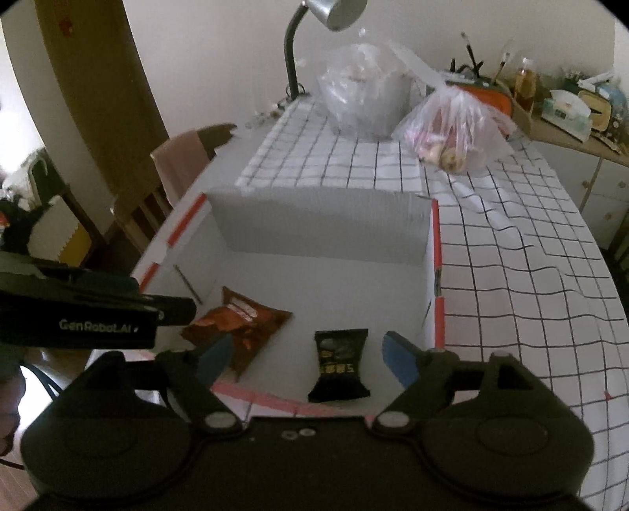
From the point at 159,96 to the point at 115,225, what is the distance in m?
1.36

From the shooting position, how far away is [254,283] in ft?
1.26

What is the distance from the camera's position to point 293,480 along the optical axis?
0.04 m

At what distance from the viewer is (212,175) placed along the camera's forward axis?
607mm

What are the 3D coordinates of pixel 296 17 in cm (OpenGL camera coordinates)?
(-3.2, 66.2, -56.5)

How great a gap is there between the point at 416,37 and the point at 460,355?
932mm

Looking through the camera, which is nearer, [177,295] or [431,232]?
[431,232]

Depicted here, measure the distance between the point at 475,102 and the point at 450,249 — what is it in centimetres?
27.7

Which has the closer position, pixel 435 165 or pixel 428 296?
pixel 428 296

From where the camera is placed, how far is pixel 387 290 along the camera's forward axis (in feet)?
1.14

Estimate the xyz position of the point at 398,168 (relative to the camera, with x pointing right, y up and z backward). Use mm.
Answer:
(167, 184, -508)

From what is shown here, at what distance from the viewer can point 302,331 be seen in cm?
32.9

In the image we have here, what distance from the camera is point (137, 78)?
1.82 metres

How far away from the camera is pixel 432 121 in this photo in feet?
1.51

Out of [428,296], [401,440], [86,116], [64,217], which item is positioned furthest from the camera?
[86,116]

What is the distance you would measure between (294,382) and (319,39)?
97.3 centimetres

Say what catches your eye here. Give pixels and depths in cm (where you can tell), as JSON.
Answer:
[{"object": "black snack packet", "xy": [339, 363], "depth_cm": 26.2}, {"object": "brown snack packet", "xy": [239, 327], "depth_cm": 28.9}, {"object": "desk lamp", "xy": [337, 10]}, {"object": "white cardboard box", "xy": [319, 228], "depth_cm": 35.6}, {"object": "cluttered sideboard", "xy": [571, 113]}]

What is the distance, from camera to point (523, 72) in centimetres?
51.1
